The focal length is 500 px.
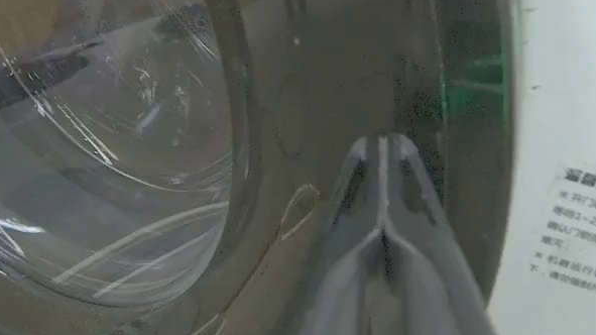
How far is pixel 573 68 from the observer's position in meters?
0.122

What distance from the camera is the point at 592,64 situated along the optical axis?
0.119 m

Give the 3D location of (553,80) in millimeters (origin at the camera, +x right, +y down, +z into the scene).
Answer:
(70, -24, 126)

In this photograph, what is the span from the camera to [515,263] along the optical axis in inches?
6.31

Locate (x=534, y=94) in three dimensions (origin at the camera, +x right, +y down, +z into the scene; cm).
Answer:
(6.6, -2.0, 13.0)

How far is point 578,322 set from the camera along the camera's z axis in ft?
0.532

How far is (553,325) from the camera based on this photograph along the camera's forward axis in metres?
0.167

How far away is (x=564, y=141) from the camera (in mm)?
133

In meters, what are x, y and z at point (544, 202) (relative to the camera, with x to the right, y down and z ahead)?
(0.076, 0.011, 0.145)

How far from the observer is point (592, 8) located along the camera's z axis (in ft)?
0.370

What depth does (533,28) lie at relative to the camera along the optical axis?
122mm

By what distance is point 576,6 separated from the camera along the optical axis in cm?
11.4
